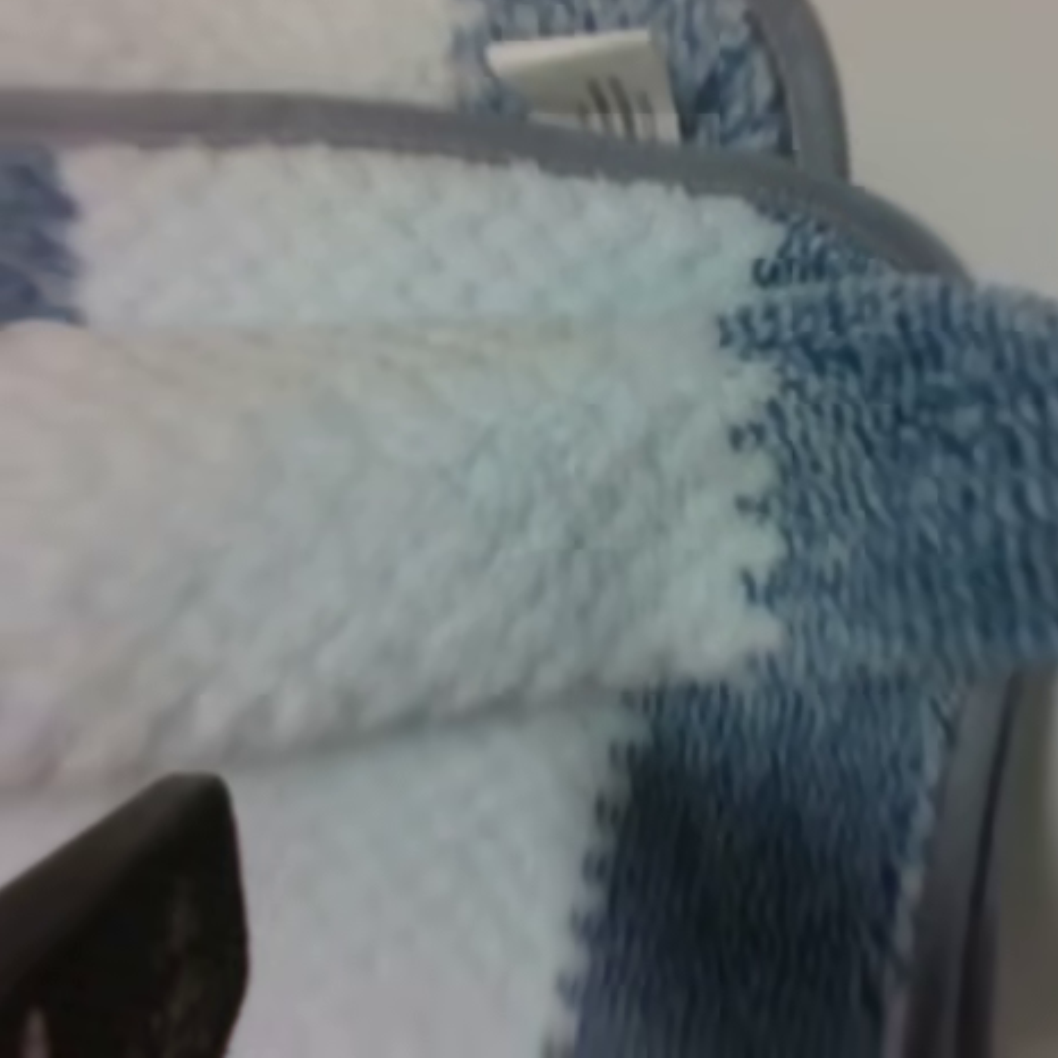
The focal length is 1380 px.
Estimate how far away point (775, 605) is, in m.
0.146
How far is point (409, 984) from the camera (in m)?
0.190
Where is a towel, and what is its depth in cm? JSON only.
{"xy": [448, 491], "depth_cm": 14.0}
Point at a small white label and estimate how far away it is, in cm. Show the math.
Pixel: (589, 80)
Opposite edges: (524, 97), (671, 85)
Span in the image = √((671 - 524)² + (97 - 85)²) = 147 px
Actual span ≈ 1.9 cm
Depth = focal length × actual span / span in the image = 1380 × 1.9 / 147 = 17.8 cm
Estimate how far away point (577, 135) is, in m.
0.180
